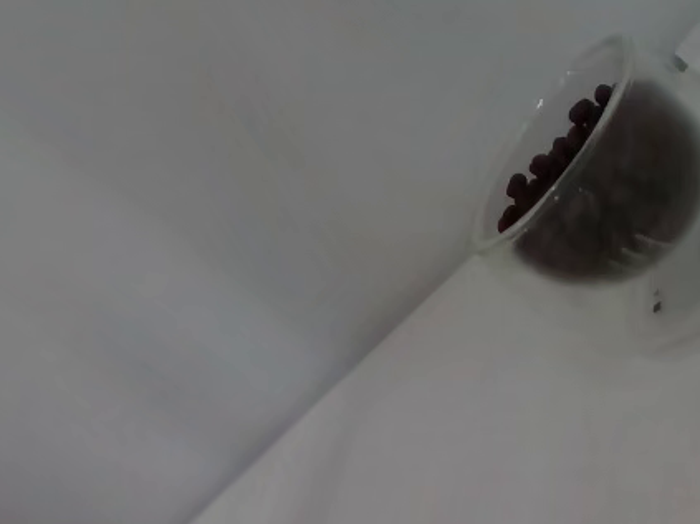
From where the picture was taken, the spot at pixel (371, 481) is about 52.7 cm away.
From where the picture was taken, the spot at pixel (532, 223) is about 30.5 cm away.
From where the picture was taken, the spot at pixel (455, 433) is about 46.0 cm away.
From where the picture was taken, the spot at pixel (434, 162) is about 58.3 cm away.
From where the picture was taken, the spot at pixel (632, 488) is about 30.5 cm away.
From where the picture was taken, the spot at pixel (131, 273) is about 71.0 cm away.
